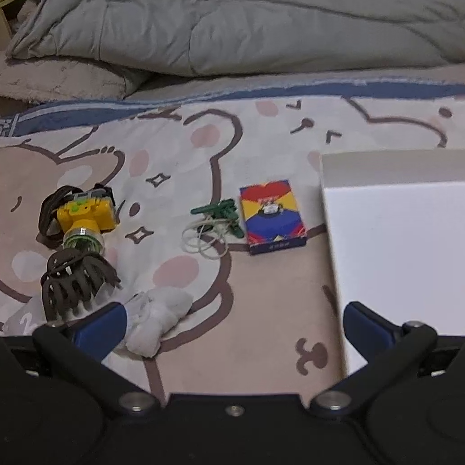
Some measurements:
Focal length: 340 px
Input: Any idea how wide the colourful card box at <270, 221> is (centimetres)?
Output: 6.1 centimetres.
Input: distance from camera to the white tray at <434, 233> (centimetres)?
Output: 32.1 centimetres.
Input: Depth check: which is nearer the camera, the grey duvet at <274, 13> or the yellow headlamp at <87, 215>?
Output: The yellow headlamp.
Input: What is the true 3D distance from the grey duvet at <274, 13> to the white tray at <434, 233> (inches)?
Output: 21.4 inches.
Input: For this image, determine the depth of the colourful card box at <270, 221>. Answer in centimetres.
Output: 35.0 centimetres.
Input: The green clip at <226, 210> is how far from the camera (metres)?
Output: 0.371 metres.
